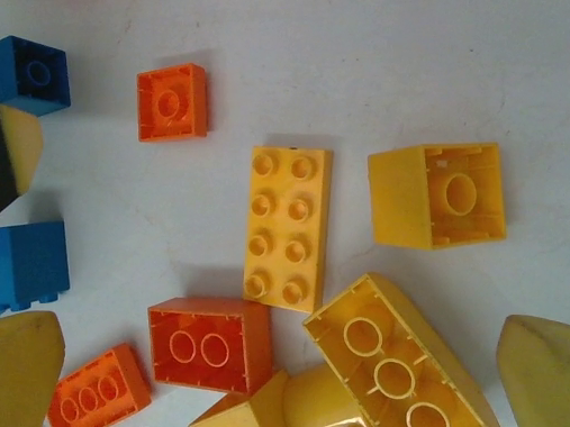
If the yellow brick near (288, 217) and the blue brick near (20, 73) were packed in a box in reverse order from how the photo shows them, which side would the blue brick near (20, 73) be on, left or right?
right
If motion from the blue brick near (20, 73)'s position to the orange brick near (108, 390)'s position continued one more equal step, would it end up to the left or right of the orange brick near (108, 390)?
right
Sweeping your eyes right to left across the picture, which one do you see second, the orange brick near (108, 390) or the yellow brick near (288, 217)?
the orange brick
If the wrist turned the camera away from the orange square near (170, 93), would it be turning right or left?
right
